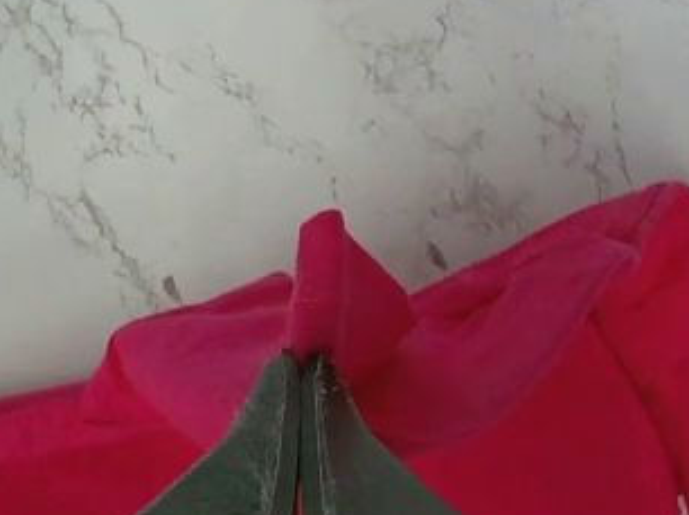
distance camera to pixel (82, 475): 38.2cm
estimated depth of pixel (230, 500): 8.8cm
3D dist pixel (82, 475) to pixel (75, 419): 2.5cm
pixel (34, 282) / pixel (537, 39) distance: 26.9cm
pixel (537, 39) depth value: 35.3cm
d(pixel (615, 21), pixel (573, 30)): 1.6cm
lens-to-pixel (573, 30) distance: 34.8cm
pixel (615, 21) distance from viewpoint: 34.2cm
